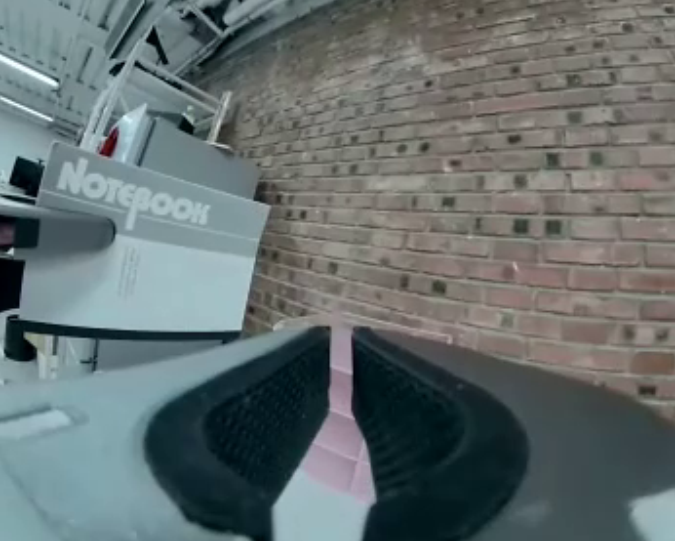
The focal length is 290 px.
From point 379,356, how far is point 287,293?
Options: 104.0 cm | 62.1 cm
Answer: 104.0 cm
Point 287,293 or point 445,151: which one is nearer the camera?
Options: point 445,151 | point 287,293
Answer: point 445,151
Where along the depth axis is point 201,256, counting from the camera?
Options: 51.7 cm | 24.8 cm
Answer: 24.8 cm
